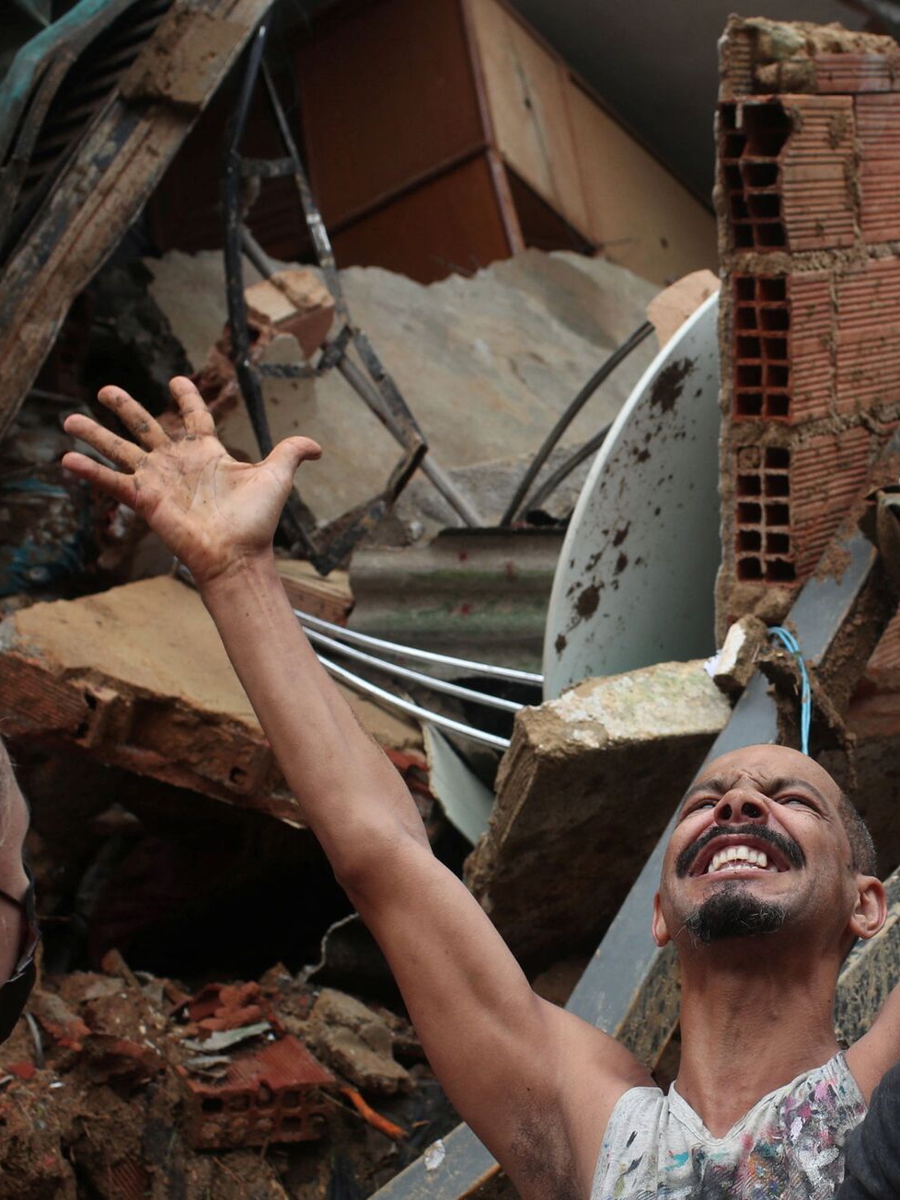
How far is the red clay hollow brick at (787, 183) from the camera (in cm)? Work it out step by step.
Endpoints: (786, 95), (786, 250)
Real size ≈ 33.7 cm
Apparent size = 250 - 95 = 155 px
Focal length ≈ 1430 px
Distance = focal length · real size / apparent size = 1430 · 33.7 / 155 = 310.9 cm
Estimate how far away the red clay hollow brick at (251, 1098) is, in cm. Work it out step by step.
Endpoints: (184, 1083), (336, 1083)
Real size ≈ 36.0 cm
Apparent size = 336 - 184 = 152 px
Distance = focal length · real size / apparent size = 1430 · 36.0 / 152 = 338.7 cm
